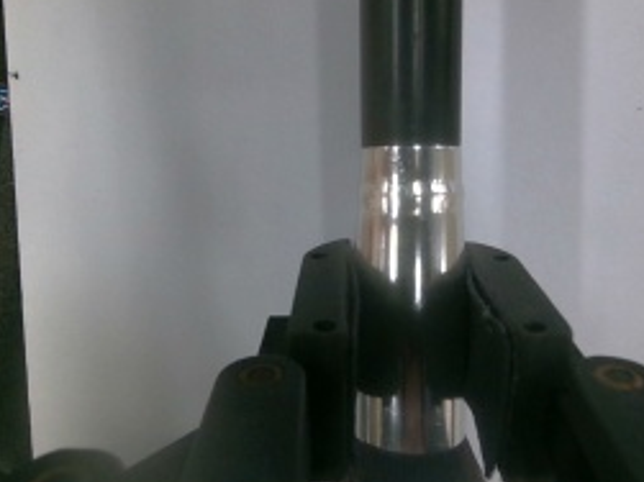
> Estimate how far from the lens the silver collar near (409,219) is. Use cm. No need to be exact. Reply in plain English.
About 8 centimetres.
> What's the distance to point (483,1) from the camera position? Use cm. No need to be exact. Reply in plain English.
Approximately 14 centimetres.
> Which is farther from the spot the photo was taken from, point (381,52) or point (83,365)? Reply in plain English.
That's point (83,365).
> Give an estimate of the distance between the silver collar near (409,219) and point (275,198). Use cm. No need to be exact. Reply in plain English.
They're about 8 centimetres apart.
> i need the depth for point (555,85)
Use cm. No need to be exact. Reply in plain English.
14 centimetres from the camera.
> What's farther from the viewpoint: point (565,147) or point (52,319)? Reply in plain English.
I'd go with point (52,319).
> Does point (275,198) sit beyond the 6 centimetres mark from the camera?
yes
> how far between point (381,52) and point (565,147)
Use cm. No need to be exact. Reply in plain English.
About 9 centimetres, straight-line.
